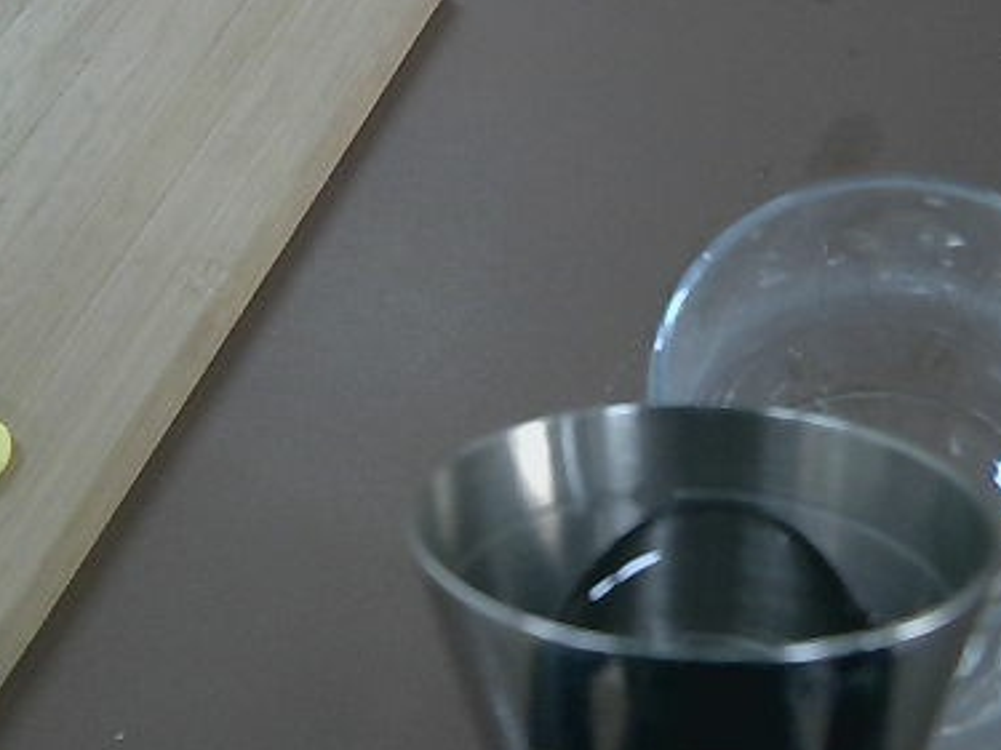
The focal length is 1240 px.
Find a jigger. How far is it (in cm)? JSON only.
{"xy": [711, 609], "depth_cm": 19.2}
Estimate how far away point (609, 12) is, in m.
0.45
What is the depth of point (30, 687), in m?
0.36
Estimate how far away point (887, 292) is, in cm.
18.5
